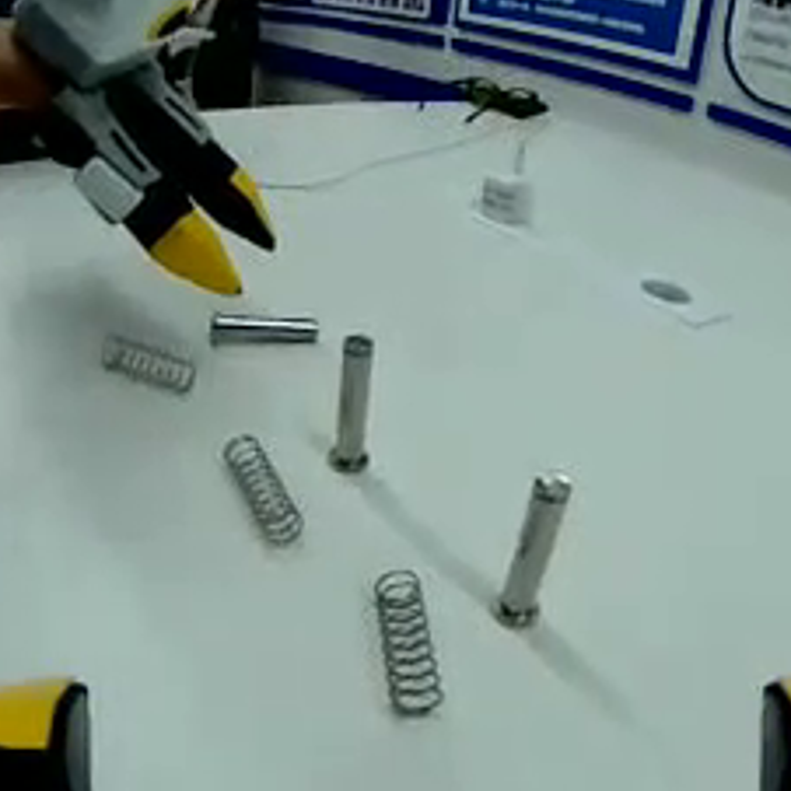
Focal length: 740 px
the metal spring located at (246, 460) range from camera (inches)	11
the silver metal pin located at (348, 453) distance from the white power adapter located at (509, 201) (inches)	14
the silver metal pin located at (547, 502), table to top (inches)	2
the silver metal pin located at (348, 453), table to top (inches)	2
